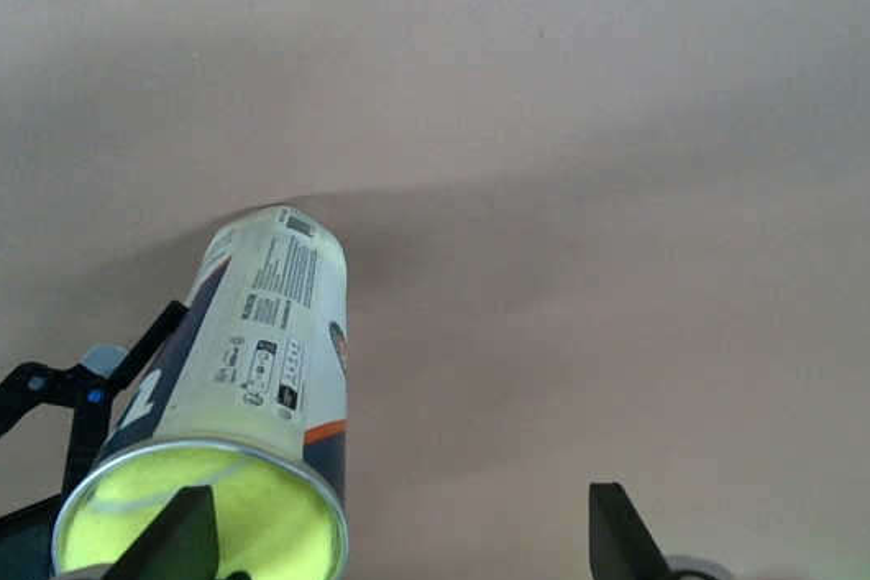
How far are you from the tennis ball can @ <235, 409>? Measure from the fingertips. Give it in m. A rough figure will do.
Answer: 0.05 m
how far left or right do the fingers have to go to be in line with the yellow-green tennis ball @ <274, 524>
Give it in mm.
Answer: left by 34 mm
